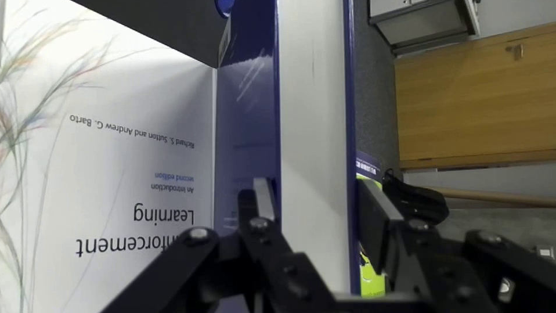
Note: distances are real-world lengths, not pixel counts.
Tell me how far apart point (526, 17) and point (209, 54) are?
3927mm

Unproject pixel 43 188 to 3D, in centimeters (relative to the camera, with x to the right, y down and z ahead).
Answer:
(-13.1, 1.8, 20.9)

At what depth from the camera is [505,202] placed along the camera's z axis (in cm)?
316.7

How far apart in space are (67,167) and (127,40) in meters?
0.102

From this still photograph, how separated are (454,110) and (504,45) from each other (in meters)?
0.649

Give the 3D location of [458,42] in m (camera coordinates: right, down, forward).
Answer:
(1.606, -1.023, 3.759)

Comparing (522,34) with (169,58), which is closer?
(169,58)

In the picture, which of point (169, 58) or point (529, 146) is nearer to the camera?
point (169, 58)

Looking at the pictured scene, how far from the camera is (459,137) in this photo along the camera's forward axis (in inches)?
140.74

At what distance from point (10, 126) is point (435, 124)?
12.543ft

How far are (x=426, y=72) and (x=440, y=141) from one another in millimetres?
682

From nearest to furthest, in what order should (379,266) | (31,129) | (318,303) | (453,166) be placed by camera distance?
(318,303) → (379,266) → (31,129) → (453,166)

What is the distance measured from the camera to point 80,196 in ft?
0.749

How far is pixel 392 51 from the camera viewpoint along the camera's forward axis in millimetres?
4009

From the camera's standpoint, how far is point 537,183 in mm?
3262

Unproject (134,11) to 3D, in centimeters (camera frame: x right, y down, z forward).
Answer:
(-12.2, -12.3, 32.6)

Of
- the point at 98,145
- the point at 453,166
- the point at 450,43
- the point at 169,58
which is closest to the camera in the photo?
the point at 98,145

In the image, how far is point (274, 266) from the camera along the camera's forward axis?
0.098m

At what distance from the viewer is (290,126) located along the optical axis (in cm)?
16.9

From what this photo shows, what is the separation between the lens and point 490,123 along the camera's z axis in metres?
3.481

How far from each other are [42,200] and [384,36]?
3855 mm

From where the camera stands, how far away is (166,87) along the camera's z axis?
30.0cm

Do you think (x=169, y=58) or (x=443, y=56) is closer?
(x=169, y=58)
